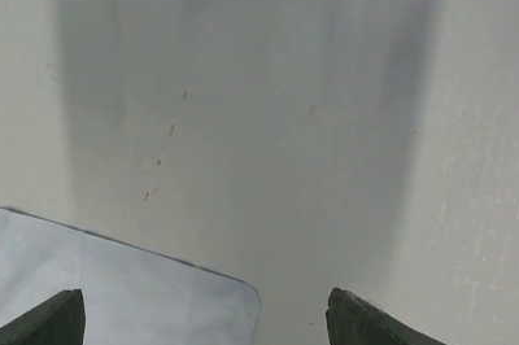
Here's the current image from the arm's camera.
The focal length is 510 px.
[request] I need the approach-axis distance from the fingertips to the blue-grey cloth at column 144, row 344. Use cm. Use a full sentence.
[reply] The along-axis distance from the fingertips to the blue-grey cloth at column 144, row 344 works out to 3.1cm.
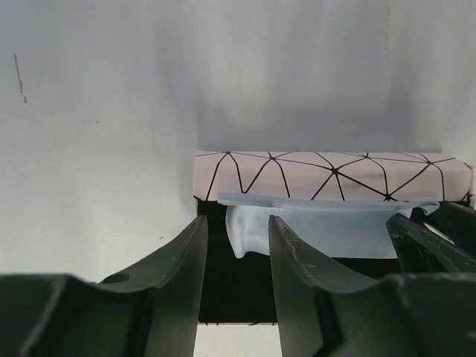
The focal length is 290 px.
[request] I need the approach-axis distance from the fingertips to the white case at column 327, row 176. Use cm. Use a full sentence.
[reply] The along-axis distance from the fingertips to the white case at column 327, row 176 works out to 2.4cm.
